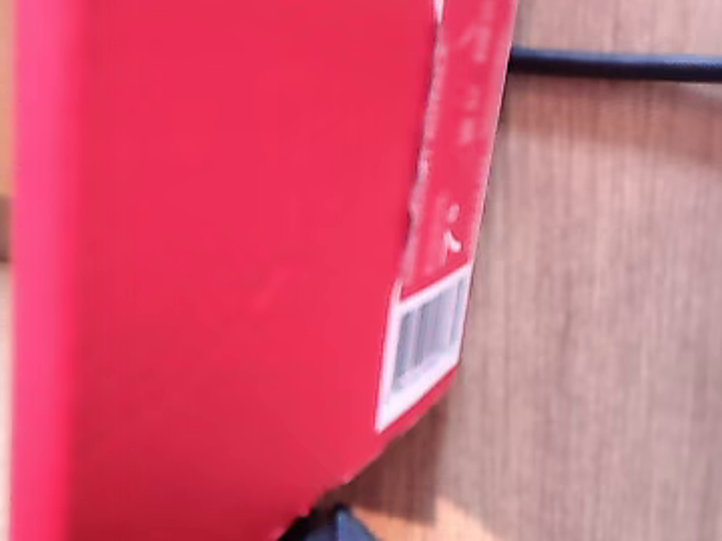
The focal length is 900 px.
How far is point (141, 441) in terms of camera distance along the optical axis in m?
0.08

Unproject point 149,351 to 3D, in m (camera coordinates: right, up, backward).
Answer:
(-0.019, -0.007, -0.082)

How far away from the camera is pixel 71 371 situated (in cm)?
7.3

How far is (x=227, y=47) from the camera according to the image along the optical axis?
0.276 ft

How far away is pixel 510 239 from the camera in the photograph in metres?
0.17

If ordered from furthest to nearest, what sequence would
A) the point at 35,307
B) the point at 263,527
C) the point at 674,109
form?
1. the point at 674,109
2. the point at 263,527
3. the point at 35,307

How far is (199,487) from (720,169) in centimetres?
10.5

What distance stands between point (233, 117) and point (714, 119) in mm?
97

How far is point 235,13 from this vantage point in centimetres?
8.5

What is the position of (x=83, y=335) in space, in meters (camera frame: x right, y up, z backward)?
(-0.023, -0.005, -0.074)

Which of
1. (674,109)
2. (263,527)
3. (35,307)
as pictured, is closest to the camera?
(35,307)

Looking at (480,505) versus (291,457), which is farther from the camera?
(480,505)

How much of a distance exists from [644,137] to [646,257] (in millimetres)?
20

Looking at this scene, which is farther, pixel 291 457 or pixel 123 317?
pixel 291 457

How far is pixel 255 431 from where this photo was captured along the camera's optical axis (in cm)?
10.4

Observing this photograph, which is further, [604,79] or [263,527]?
[604,79]

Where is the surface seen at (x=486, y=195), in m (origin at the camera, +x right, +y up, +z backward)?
(0.023, 0.014, -0.172)

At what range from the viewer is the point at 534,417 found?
0.17m

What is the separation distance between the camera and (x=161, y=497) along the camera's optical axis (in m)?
0.09

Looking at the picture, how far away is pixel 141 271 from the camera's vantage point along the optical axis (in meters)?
0.08

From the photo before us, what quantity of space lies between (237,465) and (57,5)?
55mm

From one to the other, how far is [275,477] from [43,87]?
60 millimetres

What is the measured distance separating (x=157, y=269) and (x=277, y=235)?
0.070 feet
